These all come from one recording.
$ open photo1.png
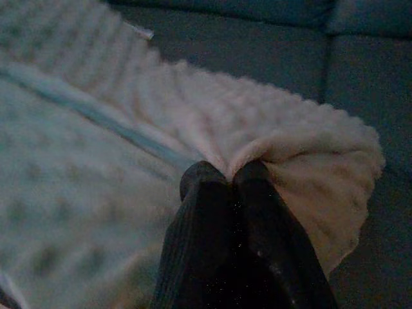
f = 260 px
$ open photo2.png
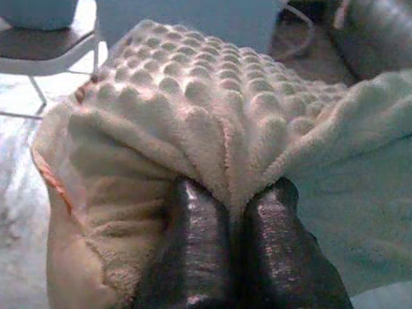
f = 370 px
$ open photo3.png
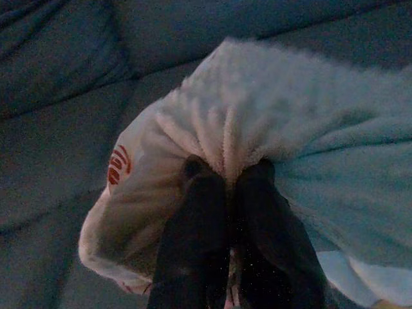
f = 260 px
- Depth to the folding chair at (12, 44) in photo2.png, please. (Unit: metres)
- 1.005m
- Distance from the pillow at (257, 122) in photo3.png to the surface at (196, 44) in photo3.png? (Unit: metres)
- 0.419m
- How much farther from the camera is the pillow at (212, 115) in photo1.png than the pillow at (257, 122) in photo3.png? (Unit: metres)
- 0.024m
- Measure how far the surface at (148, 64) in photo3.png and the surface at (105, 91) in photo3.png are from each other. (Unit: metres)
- 0.099m
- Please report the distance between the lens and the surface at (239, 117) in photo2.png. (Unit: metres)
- 0.109m
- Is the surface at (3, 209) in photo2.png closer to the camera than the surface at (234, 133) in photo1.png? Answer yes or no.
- no
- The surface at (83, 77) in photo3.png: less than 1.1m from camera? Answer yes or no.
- yes
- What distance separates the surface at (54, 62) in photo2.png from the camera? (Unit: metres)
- 0.937m
